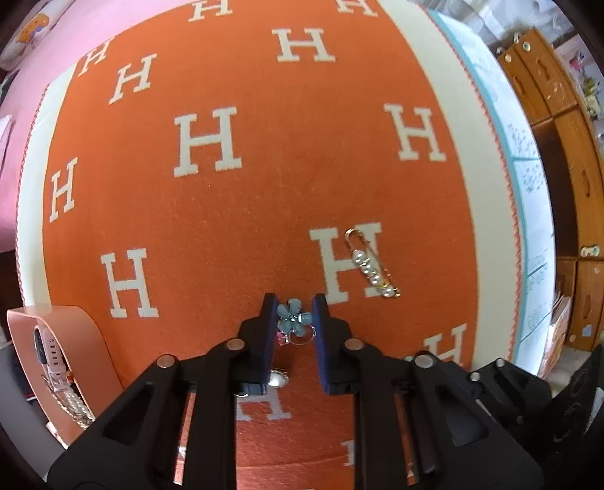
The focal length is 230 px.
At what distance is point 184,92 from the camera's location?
5.11 inches

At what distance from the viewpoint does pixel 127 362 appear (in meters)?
0.120

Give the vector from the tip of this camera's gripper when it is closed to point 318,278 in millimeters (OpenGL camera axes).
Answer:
(13, 10, -2)

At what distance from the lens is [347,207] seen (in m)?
0.135

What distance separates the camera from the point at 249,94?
133 millimetres

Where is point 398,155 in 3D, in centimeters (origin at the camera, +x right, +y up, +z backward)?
(6.9, 5.5, -13.9)

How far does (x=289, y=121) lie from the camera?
0.135 metres

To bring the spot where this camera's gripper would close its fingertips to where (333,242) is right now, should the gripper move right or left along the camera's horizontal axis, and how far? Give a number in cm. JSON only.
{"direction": "right", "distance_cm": 2.2}

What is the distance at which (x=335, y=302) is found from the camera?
0.133 meters

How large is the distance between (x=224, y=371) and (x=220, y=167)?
0.111 m

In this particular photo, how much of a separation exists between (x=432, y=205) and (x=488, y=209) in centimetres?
6.8

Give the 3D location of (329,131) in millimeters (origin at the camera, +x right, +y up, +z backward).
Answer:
(21, 67, -136)

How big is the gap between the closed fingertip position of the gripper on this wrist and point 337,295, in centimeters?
2.4

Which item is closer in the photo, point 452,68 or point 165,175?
point 165,175

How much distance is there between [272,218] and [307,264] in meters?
0.033

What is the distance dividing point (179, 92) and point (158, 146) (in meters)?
0.045

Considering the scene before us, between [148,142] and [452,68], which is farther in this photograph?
[452,68]

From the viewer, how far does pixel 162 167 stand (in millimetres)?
127

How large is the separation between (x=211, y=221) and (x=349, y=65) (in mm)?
153

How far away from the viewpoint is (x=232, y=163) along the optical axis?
131 millimetres

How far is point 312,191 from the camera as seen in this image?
0.134 metres

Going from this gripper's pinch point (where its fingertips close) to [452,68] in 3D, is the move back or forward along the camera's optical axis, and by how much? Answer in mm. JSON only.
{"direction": "forward", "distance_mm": 20}

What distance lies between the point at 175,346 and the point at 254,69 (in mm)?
199

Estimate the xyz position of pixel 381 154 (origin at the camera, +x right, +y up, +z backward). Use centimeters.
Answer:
(5.6, 5.4, -13.8)
